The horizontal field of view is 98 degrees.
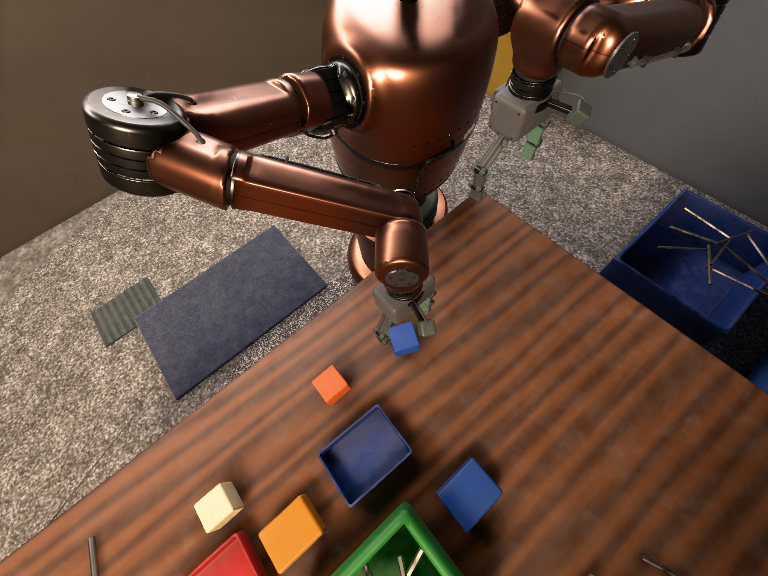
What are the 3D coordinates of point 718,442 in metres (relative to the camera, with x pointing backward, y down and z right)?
(-0.664, 0.308, 0.668)

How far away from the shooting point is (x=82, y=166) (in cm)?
192.8

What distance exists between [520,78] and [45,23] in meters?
2.18

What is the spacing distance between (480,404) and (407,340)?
21.1 cm

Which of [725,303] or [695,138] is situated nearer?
[725,303]

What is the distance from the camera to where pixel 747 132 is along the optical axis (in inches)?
58.77

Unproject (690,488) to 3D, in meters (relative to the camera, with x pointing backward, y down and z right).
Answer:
(-0.634, 0.382, 0.584)

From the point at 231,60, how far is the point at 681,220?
8.706 ft

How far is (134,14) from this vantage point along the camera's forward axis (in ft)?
5.44

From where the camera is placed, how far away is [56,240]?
1.99 m

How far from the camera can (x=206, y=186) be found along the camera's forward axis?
39.5 centimetres

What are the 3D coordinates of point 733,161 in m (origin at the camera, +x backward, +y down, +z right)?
(-1.593, -0.606, 1.674)

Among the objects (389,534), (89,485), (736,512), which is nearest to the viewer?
(389,534)

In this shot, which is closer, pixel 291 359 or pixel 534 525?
pixel 534 525

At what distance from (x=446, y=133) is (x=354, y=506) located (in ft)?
2.69

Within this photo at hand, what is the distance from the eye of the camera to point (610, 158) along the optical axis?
1928 mm

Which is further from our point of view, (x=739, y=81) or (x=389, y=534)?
(x=739, y=81)

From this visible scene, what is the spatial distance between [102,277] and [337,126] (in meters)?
1.88

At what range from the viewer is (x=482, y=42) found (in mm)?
646

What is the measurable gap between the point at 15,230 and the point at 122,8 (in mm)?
1372

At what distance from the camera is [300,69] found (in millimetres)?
2388

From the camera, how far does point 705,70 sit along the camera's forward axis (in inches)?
58.01

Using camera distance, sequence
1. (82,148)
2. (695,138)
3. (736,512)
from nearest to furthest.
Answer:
1. (736,512)
2. (695,138)
3. (82,148)
